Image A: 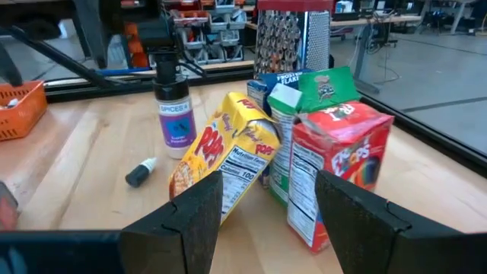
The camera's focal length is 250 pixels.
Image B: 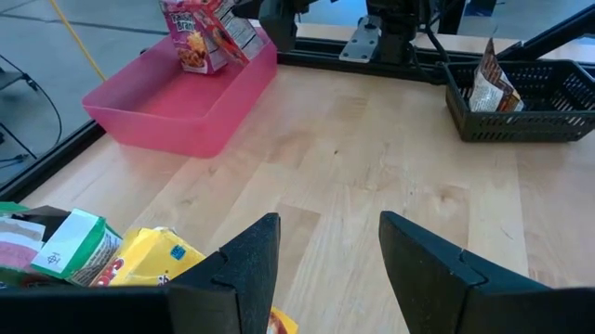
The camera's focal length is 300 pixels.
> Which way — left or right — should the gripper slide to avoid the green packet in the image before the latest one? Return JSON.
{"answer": "left"}
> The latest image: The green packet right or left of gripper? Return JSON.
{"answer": "left"}
